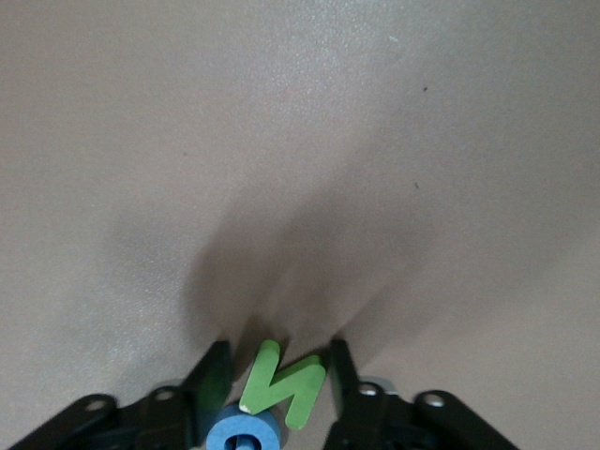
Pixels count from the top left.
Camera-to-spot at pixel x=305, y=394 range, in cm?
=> About 15.0 centimeters.
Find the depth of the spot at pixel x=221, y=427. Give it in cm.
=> About 15.3 centimeters.
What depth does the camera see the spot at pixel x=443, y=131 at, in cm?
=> That's 13.9 centimeters.
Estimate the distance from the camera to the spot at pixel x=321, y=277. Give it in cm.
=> Looks like 14.9 centimeters.
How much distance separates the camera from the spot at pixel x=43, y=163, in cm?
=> Somewhere near 13.9 centimeters.
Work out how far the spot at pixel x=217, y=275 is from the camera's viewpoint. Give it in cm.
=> 14.8 centimeters from the camera.
